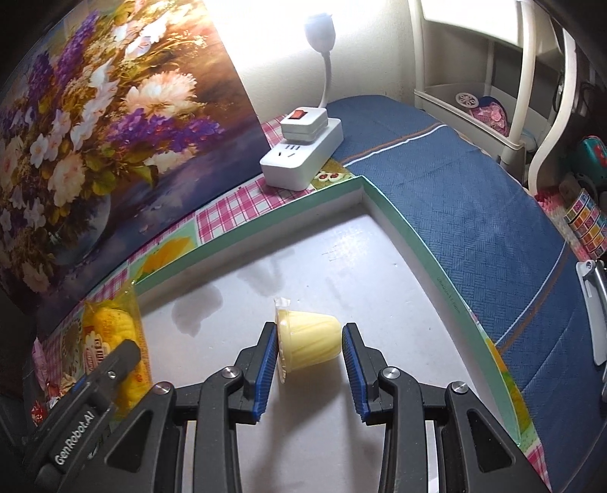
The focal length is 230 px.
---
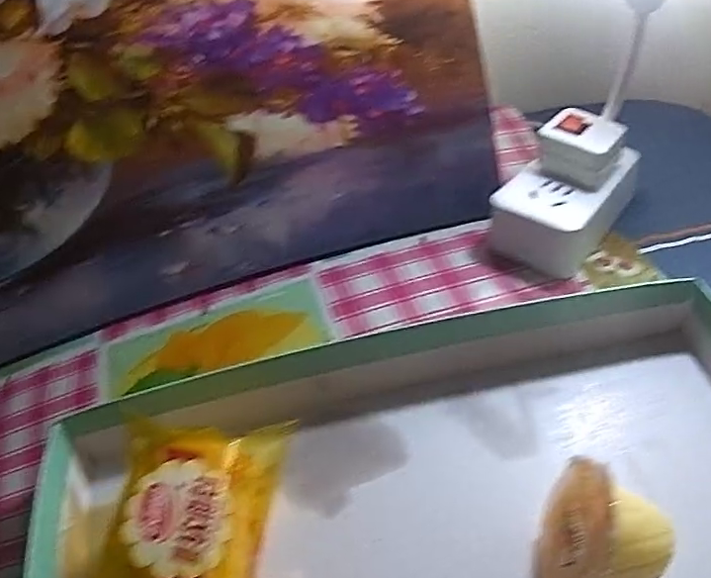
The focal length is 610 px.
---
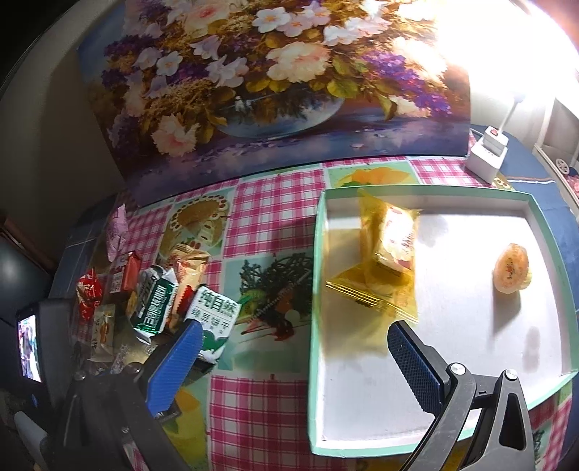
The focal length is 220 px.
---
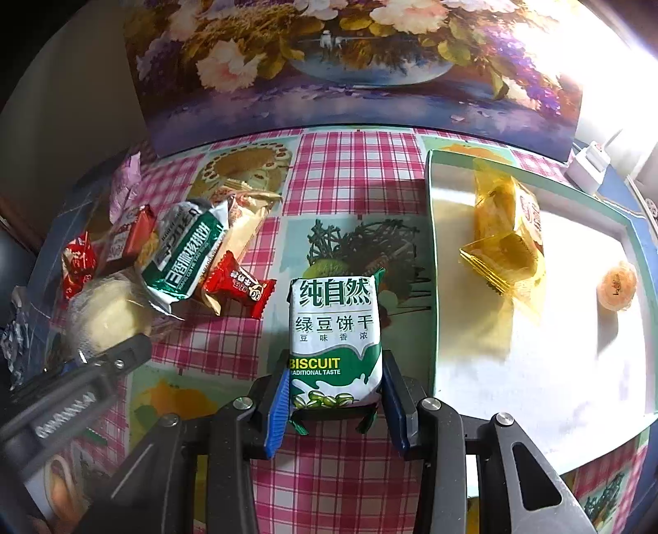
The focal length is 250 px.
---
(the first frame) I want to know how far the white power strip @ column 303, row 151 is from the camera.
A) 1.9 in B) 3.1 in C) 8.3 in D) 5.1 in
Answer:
C)
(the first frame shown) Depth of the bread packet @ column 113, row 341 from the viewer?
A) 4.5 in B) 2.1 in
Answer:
A)
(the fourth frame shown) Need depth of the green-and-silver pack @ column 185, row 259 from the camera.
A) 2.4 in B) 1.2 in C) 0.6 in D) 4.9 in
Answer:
D)
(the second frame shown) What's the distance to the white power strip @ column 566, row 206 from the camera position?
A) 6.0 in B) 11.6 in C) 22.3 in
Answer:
B)
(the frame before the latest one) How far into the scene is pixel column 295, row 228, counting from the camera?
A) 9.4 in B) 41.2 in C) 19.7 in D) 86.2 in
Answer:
A)
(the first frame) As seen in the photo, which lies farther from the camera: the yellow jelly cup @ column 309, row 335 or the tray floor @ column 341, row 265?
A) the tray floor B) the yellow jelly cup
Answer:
A)
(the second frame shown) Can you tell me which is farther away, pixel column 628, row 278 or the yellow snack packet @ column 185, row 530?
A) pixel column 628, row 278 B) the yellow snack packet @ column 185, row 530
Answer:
A)
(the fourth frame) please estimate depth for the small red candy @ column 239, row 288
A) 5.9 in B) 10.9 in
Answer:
A)
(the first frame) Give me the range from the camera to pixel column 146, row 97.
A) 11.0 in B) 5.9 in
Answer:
B)
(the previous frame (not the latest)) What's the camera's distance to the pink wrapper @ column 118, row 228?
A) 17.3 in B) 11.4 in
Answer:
B)
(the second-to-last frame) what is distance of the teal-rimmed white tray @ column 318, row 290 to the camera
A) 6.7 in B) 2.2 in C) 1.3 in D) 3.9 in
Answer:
A)
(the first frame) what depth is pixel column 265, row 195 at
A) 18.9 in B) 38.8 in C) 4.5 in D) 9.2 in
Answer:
D)
